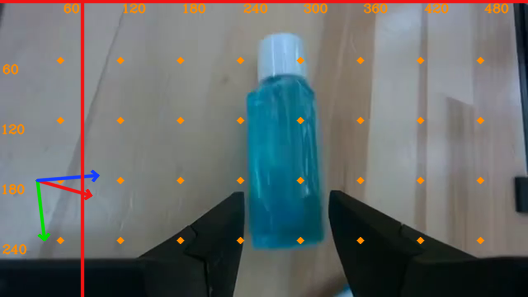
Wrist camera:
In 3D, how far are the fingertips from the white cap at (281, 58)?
Close to 2.3in.
